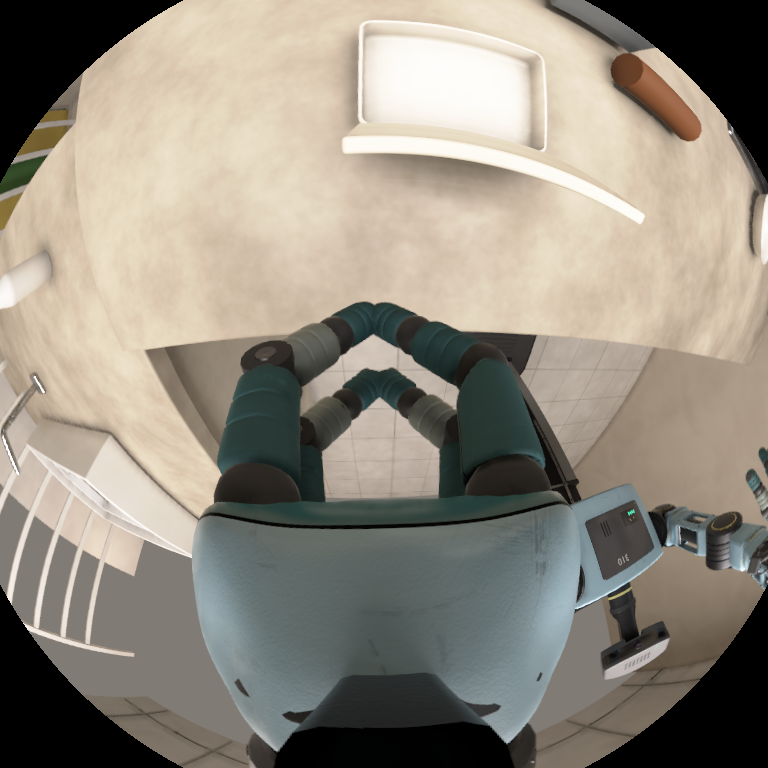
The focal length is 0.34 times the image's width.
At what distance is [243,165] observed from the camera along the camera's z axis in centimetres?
15.5

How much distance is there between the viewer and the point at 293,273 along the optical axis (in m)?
0.233

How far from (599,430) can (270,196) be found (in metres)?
3.024

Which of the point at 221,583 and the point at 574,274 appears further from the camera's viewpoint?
the point at 574,274

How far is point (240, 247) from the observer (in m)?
0.209

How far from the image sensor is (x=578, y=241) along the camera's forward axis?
20.5 cm

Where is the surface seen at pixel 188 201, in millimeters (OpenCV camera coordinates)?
(-199, -186, 165)

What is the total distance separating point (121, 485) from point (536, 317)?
95.8 centimetres

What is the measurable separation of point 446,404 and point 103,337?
51.4 centimetres

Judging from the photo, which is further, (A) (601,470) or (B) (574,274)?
(A) (601,470)

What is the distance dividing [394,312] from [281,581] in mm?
94

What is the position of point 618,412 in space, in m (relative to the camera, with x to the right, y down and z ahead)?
(2.300, 0.280, 1.821)

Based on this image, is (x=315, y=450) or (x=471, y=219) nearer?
(x=315, y=450)

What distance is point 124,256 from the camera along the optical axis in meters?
0.181

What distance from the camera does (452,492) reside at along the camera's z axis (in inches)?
3.18

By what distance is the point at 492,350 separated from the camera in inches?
3.03

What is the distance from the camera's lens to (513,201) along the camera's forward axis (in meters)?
0.187

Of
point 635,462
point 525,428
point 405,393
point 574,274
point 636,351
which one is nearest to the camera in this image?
point 525,428

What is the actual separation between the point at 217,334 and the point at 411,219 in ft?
0.832

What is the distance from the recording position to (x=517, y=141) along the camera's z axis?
0.144 m

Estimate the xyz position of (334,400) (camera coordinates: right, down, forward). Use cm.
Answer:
(-2.2, 0.7, 11.4)

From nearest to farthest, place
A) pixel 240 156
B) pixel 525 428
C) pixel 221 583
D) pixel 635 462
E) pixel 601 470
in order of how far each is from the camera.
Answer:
1. pixel 221 583
2. pixel 525 428
3. pixel 240 156
4. pixel 635 462
5. pixel 601 470

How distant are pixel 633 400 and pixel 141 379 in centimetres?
301.8
